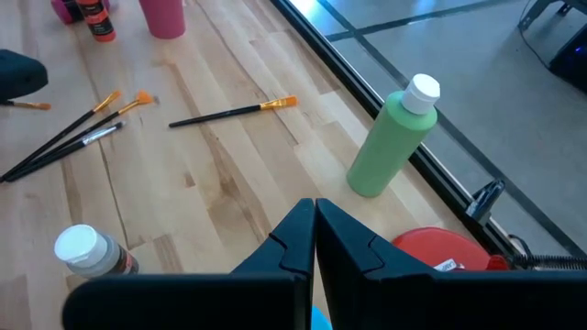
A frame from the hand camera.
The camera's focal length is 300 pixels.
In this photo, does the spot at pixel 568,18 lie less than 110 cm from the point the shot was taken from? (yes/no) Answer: No
